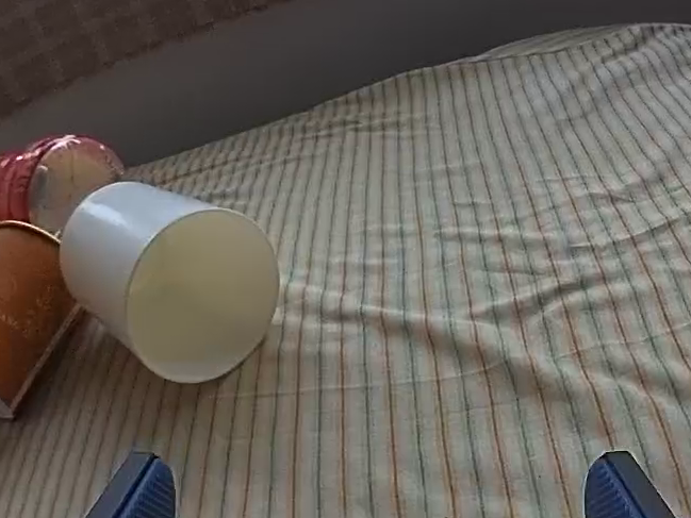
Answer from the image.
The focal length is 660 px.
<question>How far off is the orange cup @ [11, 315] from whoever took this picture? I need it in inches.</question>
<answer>Estimated at 10.7 in.</answer>
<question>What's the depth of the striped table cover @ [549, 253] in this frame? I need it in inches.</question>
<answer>The camera is 10.5 in from the striped table cover @ [549, 253].</answer>
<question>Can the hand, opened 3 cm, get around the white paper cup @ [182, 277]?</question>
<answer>no</answer>
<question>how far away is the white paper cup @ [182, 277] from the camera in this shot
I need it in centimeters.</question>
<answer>The camera is 24.3 cm from the white paper cup @ [182, 277].</answer>
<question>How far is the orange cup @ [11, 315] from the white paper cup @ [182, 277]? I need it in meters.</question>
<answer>About 0.103 m apart.</answer>
